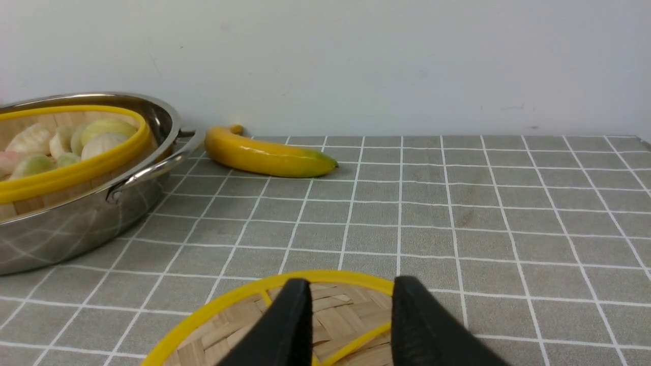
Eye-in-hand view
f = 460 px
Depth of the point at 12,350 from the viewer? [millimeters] Somewhere near 316 mm.
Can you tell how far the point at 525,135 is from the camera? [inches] Depth: 21.2 in.
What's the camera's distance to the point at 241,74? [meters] About 0.548 m.
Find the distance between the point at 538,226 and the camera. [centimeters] Close to 39.5 cm.
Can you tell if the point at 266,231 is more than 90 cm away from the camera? no
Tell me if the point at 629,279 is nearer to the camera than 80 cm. yes
